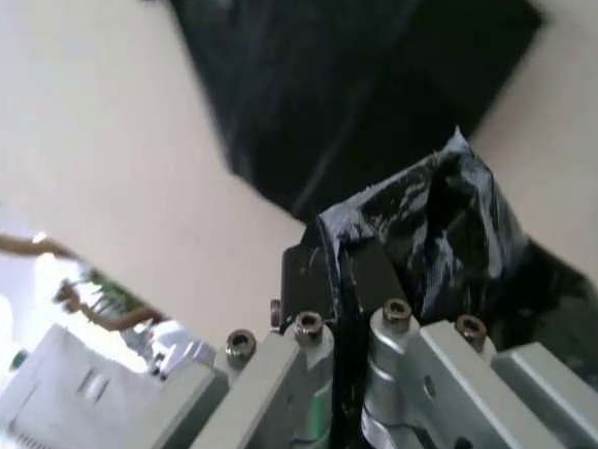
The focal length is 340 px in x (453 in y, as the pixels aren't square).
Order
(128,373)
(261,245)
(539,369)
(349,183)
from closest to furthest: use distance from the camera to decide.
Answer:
(539,369), (349,183), (261,245), (128,373)

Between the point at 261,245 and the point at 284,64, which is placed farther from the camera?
the point at 261,245

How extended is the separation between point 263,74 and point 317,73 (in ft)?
0.213

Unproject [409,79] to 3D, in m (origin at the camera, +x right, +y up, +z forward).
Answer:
(0.113, 0.111, 0.344)

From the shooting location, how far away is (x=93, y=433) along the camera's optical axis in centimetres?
104.3

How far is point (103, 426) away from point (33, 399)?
0.213 metres

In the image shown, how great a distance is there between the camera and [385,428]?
3.79 inches

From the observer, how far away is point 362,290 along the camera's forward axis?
0.324 ft

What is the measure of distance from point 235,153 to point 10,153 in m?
0.446

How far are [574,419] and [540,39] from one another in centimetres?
37.8

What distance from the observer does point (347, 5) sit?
331 mm

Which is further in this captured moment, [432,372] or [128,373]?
[128,373]

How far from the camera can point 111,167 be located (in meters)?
0.549

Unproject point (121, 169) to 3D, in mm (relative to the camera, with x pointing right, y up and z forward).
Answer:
(-297, 69, 547)

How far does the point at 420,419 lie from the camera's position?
83 mm

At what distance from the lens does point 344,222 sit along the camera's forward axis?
12.1cm

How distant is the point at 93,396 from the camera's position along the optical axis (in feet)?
3.582
